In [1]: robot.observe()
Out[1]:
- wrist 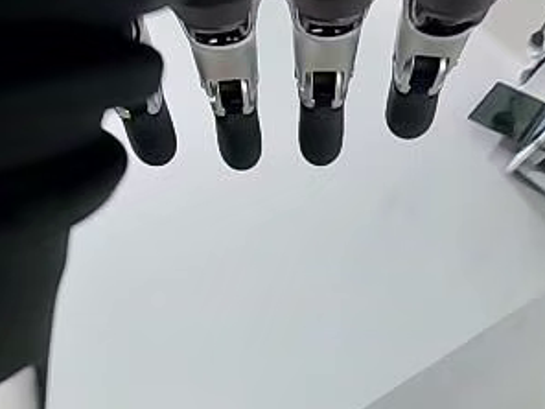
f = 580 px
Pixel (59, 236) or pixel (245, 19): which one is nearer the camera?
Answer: Pixel (59, 236).
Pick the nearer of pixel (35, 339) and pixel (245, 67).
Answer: Pixel (35, 339).
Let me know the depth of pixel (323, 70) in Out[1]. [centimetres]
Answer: 15.8 centimeters.
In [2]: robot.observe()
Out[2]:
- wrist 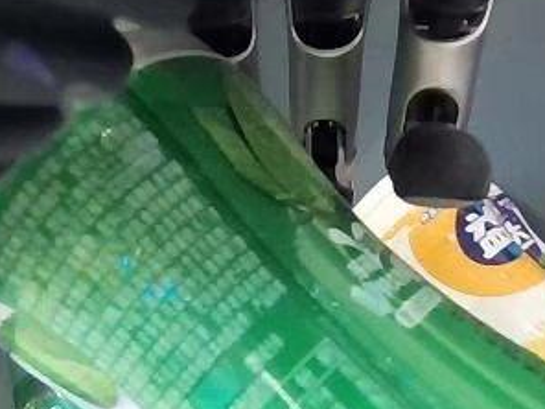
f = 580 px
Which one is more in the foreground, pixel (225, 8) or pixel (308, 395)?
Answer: Pixel (308, 395).
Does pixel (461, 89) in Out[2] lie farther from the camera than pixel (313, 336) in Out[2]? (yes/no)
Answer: Yes.
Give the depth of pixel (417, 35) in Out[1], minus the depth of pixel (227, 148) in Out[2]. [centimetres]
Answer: 5.2 centimeters.
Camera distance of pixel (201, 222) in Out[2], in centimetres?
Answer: 7.1 centimeters.
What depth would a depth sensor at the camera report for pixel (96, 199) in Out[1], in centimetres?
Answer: 6.4 centimeters.
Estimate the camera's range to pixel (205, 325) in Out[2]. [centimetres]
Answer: 7.0 centimeters.
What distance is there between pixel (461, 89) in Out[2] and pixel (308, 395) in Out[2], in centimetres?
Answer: 8.0 centimeters.
